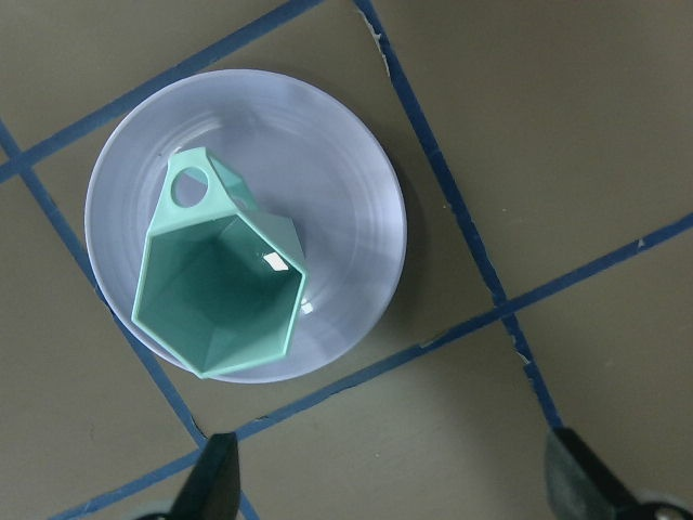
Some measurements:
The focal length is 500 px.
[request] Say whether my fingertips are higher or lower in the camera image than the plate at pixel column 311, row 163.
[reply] The fingertips are lower in the camera image.
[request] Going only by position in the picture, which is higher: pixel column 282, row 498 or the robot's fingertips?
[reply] In the picture, the robot's fingertips appear higher than pixel column 282, row 498.
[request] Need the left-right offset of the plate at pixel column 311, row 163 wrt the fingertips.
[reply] 39 mm left.
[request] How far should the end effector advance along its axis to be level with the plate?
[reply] Approximately 178 mm.
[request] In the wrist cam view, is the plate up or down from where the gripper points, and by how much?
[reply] Around 102 mm up, I think.
